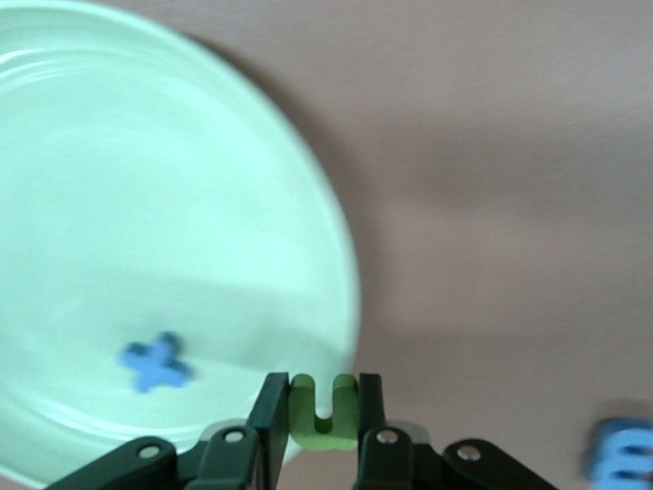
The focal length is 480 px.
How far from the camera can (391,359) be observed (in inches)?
8.03

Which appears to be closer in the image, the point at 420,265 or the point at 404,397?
the point at 420,265

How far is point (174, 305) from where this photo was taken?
0.661ft

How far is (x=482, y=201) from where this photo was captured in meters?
0.178

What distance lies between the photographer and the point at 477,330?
196 mm

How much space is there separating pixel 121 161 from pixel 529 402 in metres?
0.197

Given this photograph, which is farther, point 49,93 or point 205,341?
point 205,341

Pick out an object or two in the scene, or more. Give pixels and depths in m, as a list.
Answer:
- green plate (102, 161): 0.185 m

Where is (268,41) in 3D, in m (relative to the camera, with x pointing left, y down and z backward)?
(0.020, -0.072, -0.168)

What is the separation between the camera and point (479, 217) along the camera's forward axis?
0.180 metres

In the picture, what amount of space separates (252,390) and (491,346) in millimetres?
104

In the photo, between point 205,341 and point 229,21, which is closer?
point 229,21

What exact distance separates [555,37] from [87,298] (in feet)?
0.683

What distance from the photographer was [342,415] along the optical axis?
0.145 meters

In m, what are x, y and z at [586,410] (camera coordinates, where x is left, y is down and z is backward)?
(-0.115, 0.074, -0.204)

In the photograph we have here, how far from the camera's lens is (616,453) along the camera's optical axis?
20.1 centimetres

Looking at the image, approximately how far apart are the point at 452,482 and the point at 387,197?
10.4 cm

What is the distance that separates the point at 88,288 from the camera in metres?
0.204
